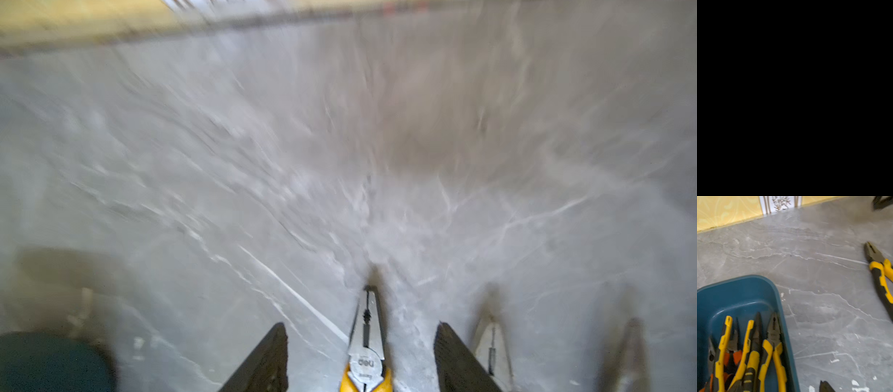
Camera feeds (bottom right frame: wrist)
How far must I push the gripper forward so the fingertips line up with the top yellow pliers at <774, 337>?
121 millimetres

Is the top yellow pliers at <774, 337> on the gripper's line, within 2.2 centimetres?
no

